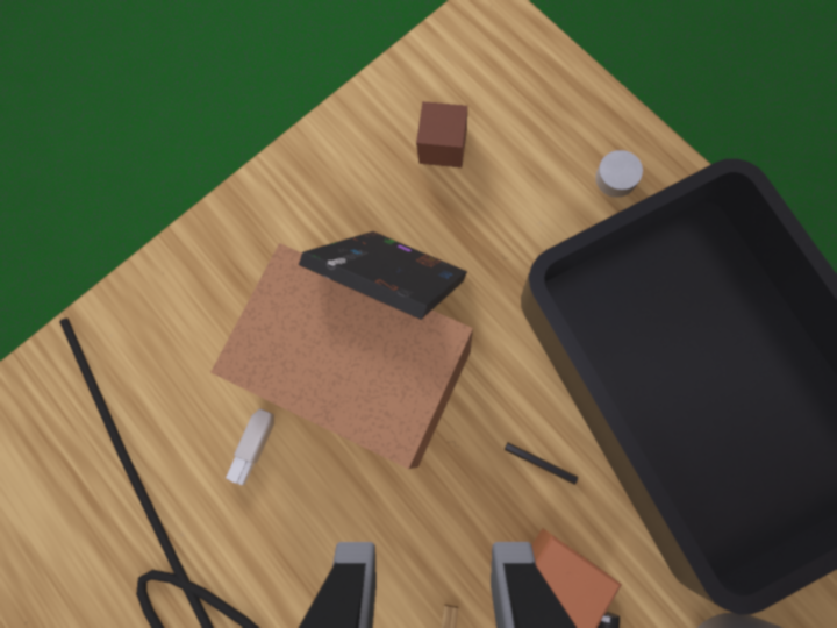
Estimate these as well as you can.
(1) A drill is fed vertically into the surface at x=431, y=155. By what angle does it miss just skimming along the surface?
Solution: 0°
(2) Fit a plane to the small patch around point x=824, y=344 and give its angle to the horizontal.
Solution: 90°
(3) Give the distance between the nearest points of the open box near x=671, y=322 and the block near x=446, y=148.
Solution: 94 millimeters
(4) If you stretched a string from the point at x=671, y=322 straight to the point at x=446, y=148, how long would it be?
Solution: 187 millimeters
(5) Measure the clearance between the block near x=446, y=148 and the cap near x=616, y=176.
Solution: 94 millimeters
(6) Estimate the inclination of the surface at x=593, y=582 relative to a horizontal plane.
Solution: 0°
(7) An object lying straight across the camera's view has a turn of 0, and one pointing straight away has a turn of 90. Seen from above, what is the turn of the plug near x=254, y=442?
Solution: 68°
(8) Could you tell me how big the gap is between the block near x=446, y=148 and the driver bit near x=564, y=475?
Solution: 194 millimeters
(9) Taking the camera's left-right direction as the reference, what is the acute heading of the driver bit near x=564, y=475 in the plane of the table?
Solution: 26°
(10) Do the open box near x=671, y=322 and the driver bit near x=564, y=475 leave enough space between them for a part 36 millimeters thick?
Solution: no
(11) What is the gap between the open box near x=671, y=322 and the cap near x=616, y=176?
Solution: 21 millimeters
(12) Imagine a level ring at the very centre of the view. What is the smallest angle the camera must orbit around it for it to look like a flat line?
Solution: 77°
